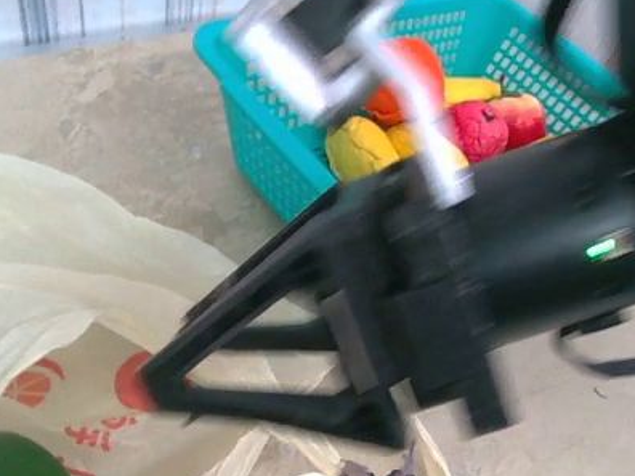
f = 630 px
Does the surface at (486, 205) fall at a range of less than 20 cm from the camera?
Yep.
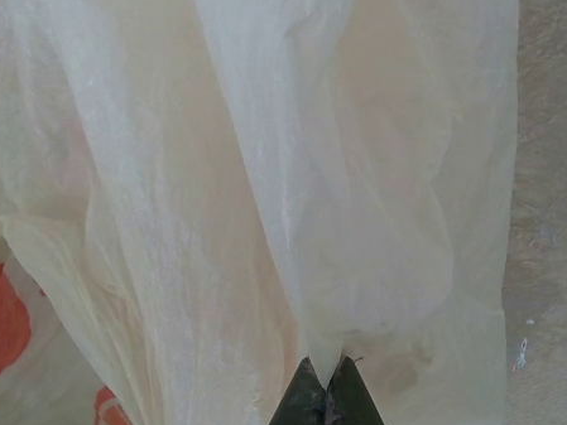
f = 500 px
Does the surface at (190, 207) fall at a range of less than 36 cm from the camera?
Yep.
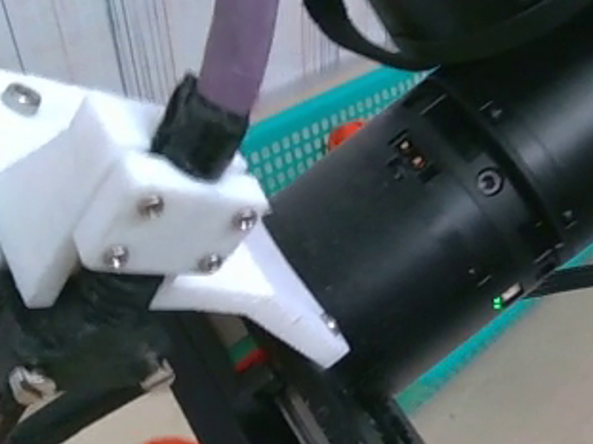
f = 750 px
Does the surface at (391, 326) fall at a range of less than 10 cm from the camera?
Nope.
